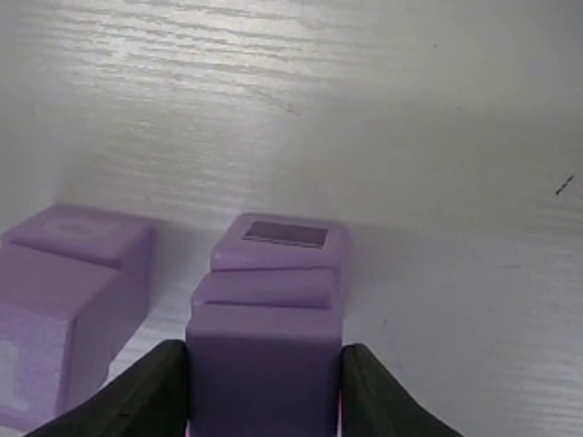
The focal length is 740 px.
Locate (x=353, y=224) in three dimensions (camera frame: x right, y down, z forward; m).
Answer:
(0.016, 0.002, 0.192)

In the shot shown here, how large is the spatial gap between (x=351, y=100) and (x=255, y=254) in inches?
1.87

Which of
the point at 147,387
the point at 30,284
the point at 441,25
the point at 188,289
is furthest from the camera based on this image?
the point at 188,289

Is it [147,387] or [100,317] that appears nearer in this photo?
[147,387]

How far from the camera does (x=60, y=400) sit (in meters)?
0.148

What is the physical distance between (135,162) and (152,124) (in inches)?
0.44

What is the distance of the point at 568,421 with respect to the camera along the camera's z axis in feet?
0.649

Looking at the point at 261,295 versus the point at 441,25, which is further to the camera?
the point at 441,25

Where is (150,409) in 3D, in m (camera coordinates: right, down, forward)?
(-0.022, 0.029, 0.111)

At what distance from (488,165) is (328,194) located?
0.132 ft

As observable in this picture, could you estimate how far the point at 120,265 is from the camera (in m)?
0.172

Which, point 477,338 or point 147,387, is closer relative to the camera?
point 147,387

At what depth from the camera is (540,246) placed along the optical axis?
18.7cm

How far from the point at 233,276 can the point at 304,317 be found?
0.023 meters

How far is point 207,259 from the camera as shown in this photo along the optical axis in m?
0.200

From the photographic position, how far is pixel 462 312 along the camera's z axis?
0.637 ft

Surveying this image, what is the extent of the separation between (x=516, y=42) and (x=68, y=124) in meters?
0.115

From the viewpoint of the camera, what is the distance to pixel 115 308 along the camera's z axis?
17.0 centimetres

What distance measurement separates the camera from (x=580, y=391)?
0.640 ft

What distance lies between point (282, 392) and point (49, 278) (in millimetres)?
56

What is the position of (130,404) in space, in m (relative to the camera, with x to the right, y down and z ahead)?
(-0.023, 0.027, 0.106)

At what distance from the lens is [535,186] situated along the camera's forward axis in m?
0.183

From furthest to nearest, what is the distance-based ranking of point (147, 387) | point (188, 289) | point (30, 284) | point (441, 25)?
point (188, 289)
point (441, 25)
point (30, 284)
point (147, 387)
